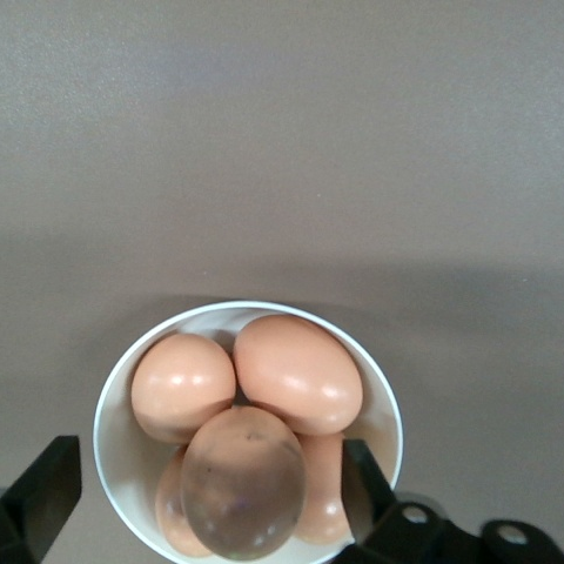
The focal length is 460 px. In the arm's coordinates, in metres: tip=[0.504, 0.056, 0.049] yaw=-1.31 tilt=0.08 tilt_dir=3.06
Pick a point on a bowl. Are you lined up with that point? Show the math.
Bowl: pixel (131, 461)
Spot straight below the gripper: (215, 449)
Offset right in the image ≈ -0.037 m
Offset up in the image ≈ -0.018 m
Image right, in the arm's axes = (cos(yaw), sin(yaw)) = (cos(-1.31), sin(-1.31)) = (0.258, -0.966)
Image up, in the arm's axes = (-sin(yaw), cos(yaw)) = (0.966, 0.258)
Move = offset right × image right + offset up × image up = -0.037 × (0.258, -0.966) + (-0.018) × (0.966, 0.258) = (-0.027, 0.031) m
Target = tip + move = (0.504, 0.056) + (-0.027, 0.031) = (0.477, 0.087) m
Length of the move = √((-0.027)² + 0.031²) = 0.041 m
Lined up (within 0.02 m)? 0.041 ≥ 0.02, so no
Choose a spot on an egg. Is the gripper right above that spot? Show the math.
Egg: pixel (295, 373)
Spot straight below the gripper: (215, 449)
Offset right in the image ≈ 0.028 m
Offset up in the image ≈ 0.029 m
Image right, in the arm's axes = (cos(yaw), sin(yaw)) = (cos(-1.31), sin(-1.31)) = (0.258, -0.966)
Image up, in the arm's axes = (-sin(yaw), cos(yaw)) = (0.966, 0.258)
Move = offset right × image right + offset up × image up = 0.028 × (0.258, -0.966) + 0.029 × (0.966, 0.258) = (0.035, -0.020) m
Target = tip + move = (0.504, 0.056) + (0.035, -0.020) = (0.539, 0.036) m
Length of the move = √(0.035² + (-0.020)²) = 0.040 m
Lined up (within 0.02 m)? 0.040 ≥ 0.02, so no
